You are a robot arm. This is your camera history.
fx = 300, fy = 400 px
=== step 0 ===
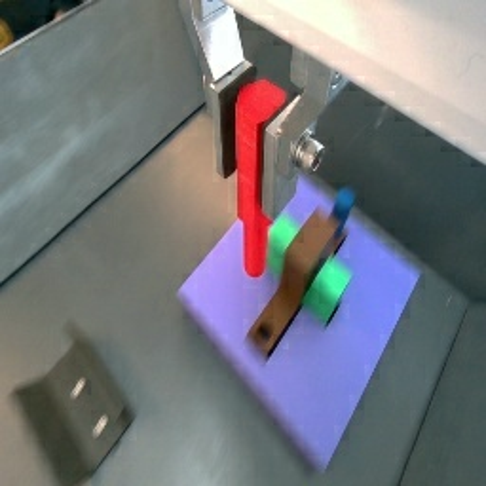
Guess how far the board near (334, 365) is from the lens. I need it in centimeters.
34.8
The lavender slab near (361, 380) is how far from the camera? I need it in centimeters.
34.1
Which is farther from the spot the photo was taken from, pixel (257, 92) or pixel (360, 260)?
pixel (360, 260)
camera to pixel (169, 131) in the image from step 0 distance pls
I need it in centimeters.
58.6
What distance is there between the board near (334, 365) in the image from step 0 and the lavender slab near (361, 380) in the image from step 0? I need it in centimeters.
3.2
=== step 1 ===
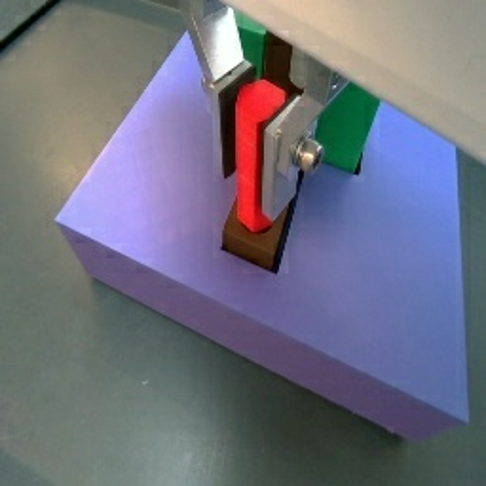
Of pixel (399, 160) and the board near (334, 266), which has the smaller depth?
board near (334, 266)
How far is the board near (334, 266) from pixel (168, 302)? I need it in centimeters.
10.2
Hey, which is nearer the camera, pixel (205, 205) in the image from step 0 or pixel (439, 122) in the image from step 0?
pixel (439, 122) in the image from step 0
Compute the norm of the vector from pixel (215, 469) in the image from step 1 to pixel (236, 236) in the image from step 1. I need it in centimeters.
10.2
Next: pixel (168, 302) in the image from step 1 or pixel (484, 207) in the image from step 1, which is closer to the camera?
pixel (168, 302) in the image from step 1
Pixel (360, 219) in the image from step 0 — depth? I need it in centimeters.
50.4
